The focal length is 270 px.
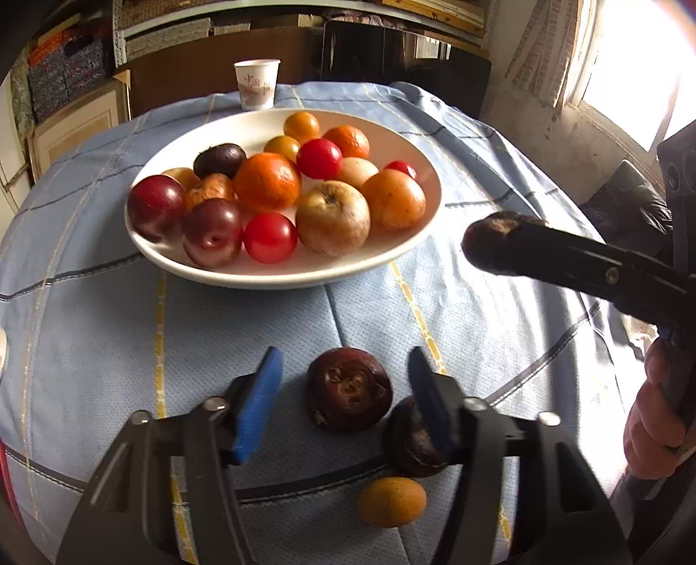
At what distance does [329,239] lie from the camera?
5.60 inches

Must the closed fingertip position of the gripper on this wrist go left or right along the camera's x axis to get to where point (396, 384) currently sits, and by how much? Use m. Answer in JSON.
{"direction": "right", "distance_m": 0.028}

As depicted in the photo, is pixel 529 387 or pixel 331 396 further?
pixel 529 387

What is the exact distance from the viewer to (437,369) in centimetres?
14.1

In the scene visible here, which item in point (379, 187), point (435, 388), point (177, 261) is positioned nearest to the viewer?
point (435, 388)

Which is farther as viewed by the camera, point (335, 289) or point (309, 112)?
point (309, 112)

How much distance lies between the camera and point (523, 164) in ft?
1.045

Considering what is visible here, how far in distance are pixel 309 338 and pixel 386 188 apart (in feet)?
0.323

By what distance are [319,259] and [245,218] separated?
0.194 feet

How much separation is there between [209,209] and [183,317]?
0.066 metres

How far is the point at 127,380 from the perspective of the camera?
10.9 cm

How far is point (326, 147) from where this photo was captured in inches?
6.41

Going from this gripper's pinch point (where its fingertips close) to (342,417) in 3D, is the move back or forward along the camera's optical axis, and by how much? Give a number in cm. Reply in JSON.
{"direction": "back", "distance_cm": 3.3}

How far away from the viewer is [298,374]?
131 mm

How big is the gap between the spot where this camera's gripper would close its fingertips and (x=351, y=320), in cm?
2.7

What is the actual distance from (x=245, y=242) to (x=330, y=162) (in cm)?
7.9

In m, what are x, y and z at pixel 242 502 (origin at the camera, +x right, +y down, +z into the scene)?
(-0.048, 0.101, 0.088)

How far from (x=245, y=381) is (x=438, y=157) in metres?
0.331

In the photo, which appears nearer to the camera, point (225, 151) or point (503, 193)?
point (225, 151)

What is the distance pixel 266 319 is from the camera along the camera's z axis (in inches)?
5.73

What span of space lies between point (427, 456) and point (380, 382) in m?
0.041

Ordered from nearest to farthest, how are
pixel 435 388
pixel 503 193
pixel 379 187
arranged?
pixel 435 388 < pixel 379 187 < pixel 503 193

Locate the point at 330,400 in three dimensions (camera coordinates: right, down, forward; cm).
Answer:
(-0.5, 4.4, 9.7)

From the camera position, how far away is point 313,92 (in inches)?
15.92

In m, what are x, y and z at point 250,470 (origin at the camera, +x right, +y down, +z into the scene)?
(-0.044, 0.086, 0.098)

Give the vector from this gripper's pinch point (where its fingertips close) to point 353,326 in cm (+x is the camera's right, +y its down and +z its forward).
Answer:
(0.5, -1.2, 1.9)

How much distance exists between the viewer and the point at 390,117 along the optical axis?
0.366 m
